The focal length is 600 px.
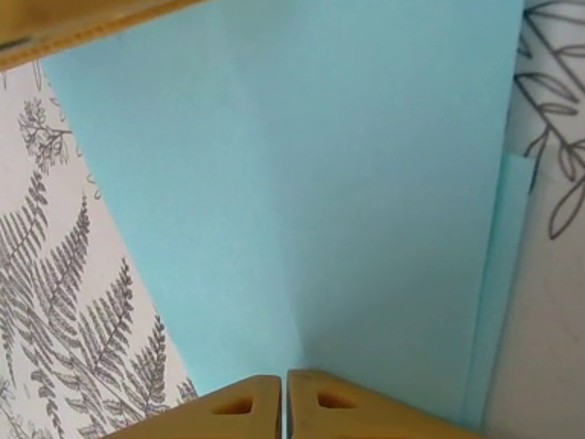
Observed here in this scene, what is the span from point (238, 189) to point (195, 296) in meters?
0.027

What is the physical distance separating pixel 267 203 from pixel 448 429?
0.039 meters

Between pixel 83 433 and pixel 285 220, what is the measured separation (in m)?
0.123

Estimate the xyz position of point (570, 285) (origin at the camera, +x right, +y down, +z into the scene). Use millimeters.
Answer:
(28, 7, 62)

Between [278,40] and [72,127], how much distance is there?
0.214 feet

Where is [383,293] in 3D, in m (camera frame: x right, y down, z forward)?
(0.012, 0.010, 0.079)

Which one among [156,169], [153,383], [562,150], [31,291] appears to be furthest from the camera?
[31,291]

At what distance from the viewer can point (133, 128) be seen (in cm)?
10.9

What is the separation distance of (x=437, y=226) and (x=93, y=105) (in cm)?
7.6

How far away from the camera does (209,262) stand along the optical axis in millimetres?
104

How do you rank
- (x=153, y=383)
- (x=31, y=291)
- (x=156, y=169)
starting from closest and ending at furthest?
(x=156, y=169) < (x=153, y=383) < (x=31, y=291)

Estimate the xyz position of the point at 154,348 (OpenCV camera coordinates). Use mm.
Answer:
(-29, 27, 129)

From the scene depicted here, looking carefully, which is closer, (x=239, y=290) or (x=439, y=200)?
(x=439, y=200)

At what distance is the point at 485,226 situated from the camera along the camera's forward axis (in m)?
0.066

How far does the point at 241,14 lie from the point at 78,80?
0.169 ft

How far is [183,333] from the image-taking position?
0.383 feet

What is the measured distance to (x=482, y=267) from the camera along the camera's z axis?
0.068m

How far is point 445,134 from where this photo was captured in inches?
2.60

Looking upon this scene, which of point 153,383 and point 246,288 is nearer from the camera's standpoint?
point 246,288

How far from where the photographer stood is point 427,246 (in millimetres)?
72

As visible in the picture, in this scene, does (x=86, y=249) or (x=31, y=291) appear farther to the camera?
(x=31, y=291)

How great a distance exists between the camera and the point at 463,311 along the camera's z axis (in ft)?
0.234

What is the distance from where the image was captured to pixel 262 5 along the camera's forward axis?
0.257 feet
